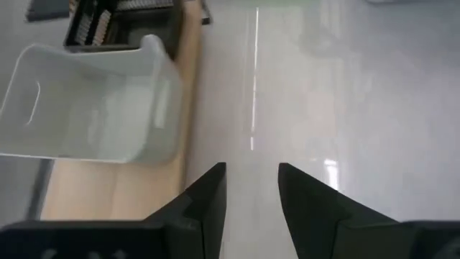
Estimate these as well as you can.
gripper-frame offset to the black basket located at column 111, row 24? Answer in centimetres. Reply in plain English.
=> Looks like 21 cm to the left, 9 cm up and 33 cm forward.
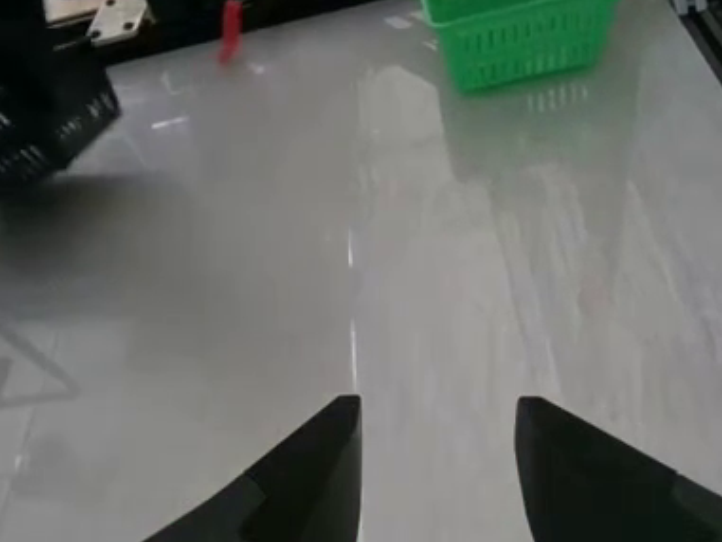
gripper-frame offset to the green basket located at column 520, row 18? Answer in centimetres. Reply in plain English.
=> Looks like 6 cm to the right, 9 cm up and 28 cm forward.
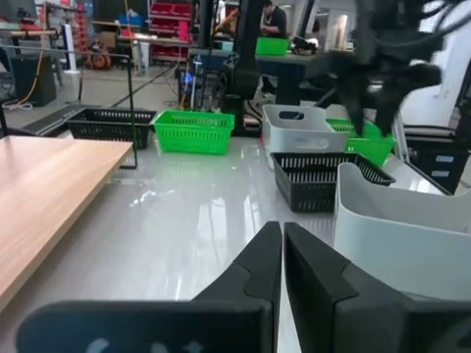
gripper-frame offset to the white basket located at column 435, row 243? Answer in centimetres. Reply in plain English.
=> Looks like 15 cm to the right, 10 cm down and 15 cm forward.
